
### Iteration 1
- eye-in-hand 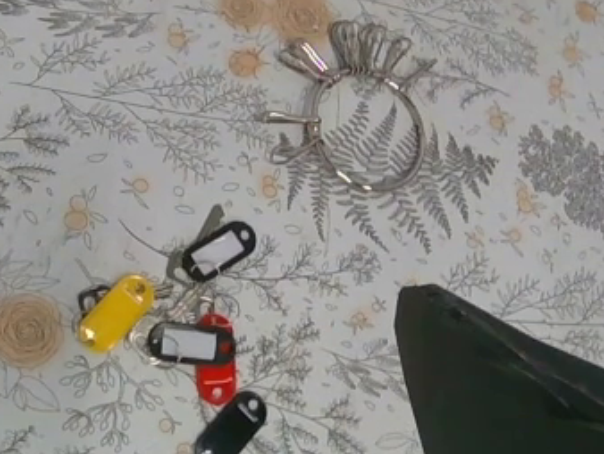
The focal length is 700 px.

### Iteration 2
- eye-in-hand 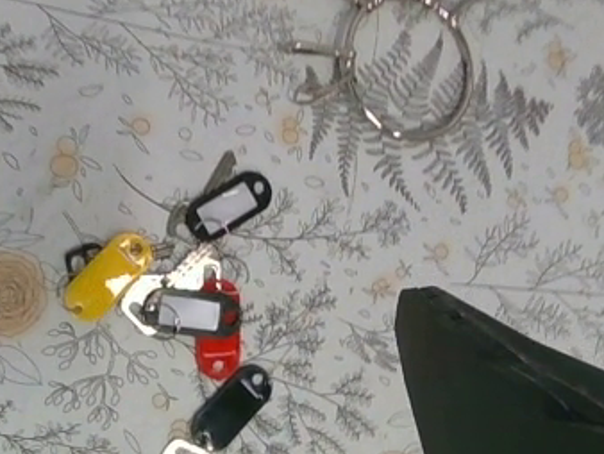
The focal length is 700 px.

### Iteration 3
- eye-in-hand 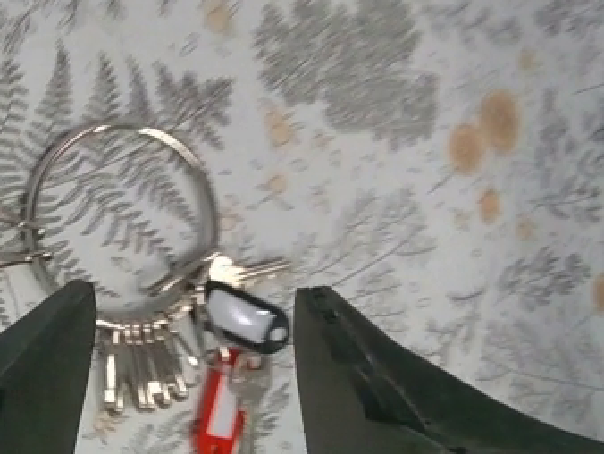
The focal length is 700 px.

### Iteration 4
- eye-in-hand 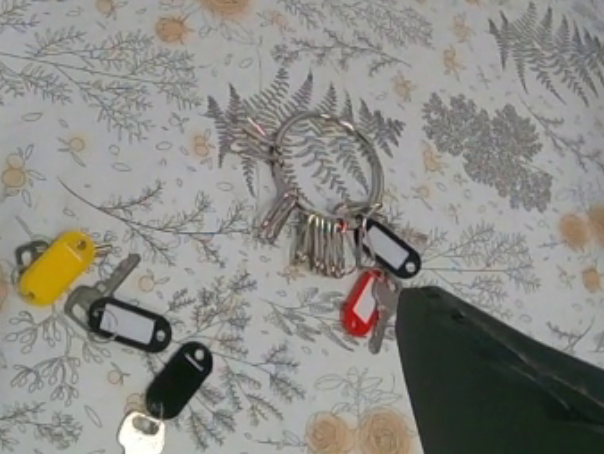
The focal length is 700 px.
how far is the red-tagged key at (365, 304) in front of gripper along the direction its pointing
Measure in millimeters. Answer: 156 mm
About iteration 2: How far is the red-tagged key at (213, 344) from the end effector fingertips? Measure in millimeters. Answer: 194 mm
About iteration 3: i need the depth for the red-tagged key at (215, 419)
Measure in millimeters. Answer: 294 mm
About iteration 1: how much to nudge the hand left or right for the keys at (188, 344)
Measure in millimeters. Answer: Left by 6 mm
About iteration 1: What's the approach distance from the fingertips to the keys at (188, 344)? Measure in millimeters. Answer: 105 mm
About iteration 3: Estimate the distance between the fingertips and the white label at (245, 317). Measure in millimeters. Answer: 156 mm
